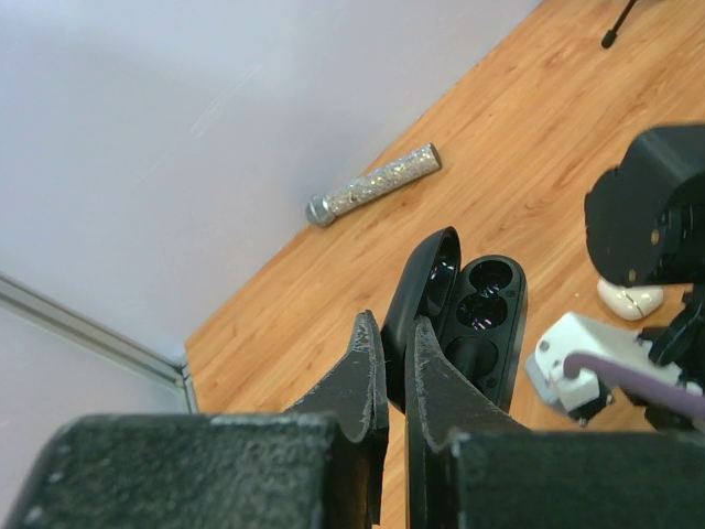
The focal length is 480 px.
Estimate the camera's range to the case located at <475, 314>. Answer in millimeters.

151 mm

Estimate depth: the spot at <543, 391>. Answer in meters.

0.249 m

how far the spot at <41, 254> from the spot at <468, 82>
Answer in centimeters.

69.6 cm

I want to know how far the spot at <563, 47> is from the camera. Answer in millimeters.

692 mm

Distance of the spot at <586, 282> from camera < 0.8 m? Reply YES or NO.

YES

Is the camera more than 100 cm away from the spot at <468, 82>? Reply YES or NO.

NO

